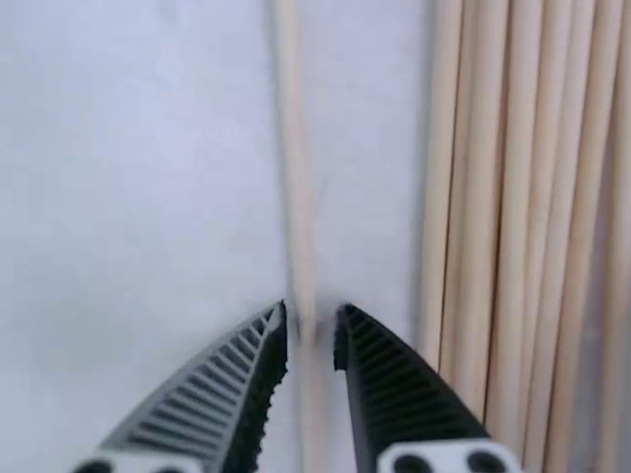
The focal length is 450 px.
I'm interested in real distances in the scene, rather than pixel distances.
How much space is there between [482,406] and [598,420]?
35 millimetres

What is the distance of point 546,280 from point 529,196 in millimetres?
23

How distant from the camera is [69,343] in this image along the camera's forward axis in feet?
0.47

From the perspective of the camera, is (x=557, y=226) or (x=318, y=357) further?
(x=318, y=357)

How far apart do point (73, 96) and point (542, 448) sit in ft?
0.54

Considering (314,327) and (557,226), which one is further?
(314,327)

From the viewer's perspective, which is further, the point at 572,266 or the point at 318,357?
the point at 318,357

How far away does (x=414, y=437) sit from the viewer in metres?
0.09

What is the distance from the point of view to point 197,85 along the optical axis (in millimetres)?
112

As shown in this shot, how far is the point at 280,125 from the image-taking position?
11.3 centimetres

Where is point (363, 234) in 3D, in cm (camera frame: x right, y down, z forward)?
(1.3, -0.1, 12.1)

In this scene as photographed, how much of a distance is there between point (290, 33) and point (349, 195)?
4.2cm

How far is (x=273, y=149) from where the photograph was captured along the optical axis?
115 mm

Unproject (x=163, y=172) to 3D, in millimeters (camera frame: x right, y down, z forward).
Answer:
(-40, -17, 119)

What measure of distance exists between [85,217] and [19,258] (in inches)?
0.84

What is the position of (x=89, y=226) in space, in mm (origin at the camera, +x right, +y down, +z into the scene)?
(-65, -3, 130)

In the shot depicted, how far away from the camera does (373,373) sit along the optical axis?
0.11m

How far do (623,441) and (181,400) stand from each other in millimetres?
126

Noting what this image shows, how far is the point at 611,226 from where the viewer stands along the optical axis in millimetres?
116

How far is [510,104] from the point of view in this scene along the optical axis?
0.11 m

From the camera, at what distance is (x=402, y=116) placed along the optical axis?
11.2 cm
